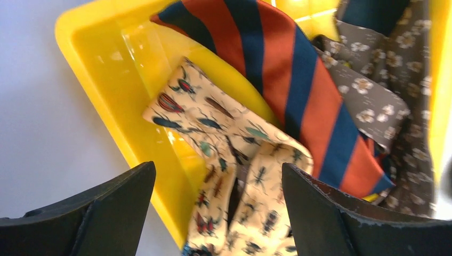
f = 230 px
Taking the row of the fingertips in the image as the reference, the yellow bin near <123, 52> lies above it.
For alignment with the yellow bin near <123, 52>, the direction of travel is left.
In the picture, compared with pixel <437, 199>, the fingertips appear higher.
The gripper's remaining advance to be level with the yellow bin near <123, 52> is 10 cm.
